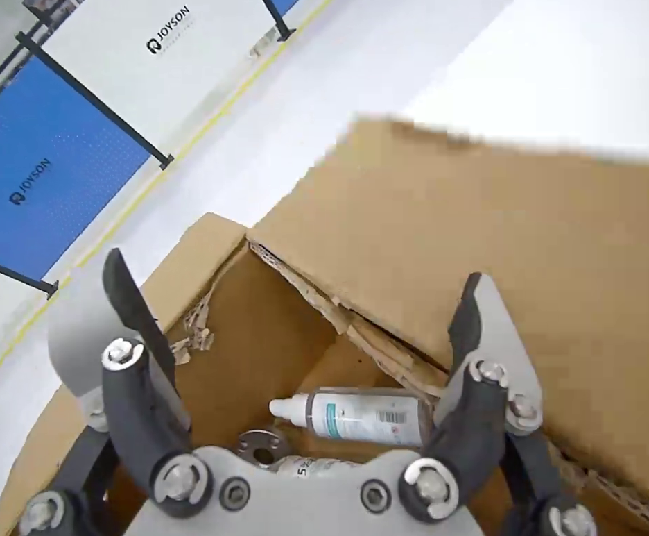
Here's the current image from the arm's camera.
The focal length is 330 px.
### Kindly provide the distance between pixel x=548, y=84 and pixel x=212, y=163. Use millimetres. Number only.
2134

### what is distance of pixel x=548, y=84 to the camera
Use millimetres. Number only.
371

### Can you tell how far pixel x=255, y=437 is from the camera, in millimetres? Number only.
290

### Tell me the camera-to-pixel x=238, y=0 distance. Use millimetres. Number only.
2339

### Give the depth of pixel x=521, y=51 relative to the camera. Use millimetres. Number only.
416

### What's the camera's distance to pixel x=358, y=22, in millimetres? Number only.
2191

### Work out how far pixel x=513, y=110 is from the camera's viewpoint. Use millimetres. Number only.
376

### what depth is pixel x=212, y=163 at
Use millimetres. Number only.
2185

